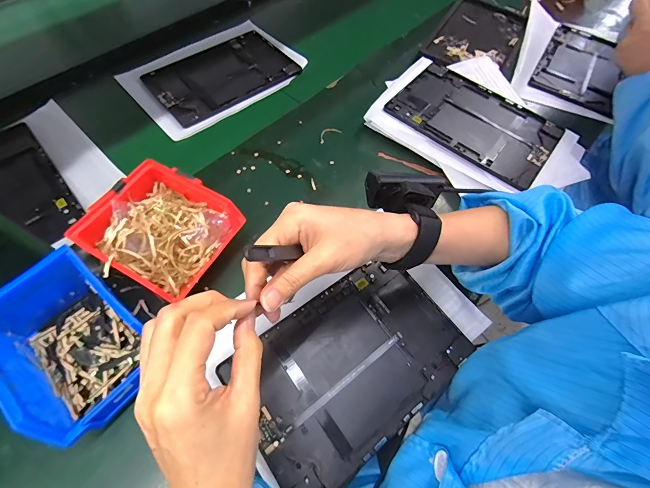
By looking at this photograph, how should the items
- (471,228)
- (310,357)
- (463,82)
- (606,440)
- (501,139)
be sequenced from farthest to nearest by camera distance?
(463,82) > (501,139) > (310,357) > (471,228) > (606,440)

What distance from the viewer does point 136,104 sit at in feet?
1.698

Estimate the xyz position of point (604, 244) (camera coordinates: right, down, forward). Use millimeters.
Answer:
(216, 1, 245)

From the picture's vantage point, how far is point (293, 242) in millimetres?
233

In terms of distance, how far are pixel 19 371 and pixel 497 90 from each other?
27.84 inches

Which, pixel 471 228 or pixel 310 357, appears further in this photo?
pixel 310 357

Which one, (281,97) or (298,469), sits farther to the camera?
(281,97)

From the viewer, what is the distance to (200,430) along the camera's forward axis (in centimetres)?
16.4

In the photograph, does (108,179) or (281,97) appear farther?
(281,97)

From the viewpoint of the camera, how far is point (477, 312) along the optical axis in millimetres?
366

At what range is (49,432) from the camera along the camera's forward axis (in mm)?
257

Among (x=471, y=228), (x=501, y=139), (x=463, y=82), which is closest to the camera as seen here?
(x=471, y=228)

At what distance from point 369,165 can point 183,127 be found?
11.60 inches

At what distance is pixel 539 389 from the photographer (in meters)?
0.222

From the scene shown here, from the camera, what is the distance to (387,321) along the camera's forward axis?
36.0 centimetres

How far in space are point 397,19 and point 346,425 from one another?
1165 millimetres

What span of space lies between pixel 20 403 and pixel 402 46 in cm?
72.4

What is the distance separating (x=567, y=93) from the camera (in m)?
0.567

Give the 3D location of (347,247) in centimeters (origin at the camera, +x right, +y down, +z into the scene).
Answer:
(1.7, 0.2, 23.2)

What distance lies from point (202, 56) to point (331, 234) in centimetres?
55.2

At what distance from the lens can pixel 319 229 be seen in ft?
0.753

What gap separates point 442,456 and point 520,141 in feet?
1.444

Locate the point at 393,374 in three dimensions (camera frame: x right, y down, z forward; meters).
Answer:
(0.072, 0.137, 0.334)
